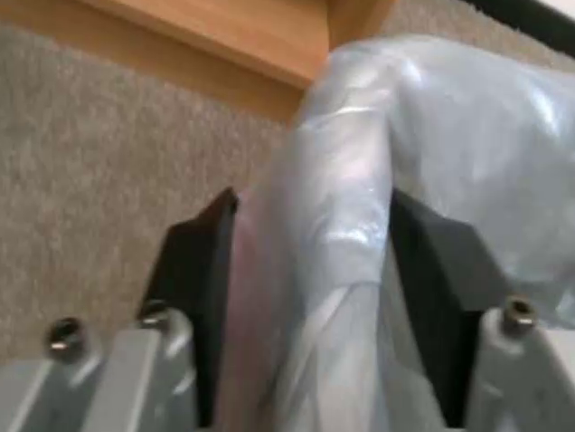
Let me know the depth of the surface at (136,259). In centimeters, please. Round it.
36 cm.

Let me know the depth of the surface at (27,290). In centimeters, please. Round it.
31 cm.

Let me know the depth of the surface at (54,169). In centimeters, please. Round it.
35 cm.

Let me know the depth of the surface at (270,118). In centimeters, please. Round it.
46 cm.

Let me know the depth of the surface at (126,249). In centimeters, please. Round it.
36 cm.

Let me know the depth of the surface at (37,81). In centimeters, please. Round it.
37 cm.

